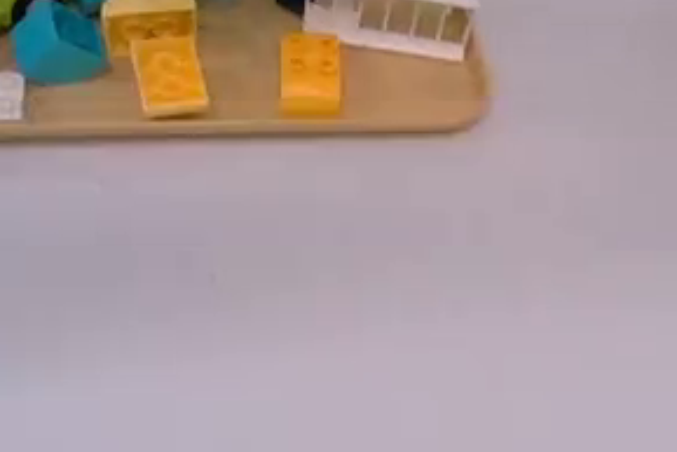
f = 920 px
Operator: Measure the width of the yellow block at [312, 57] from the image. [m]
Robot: My estimate is 0.031m.
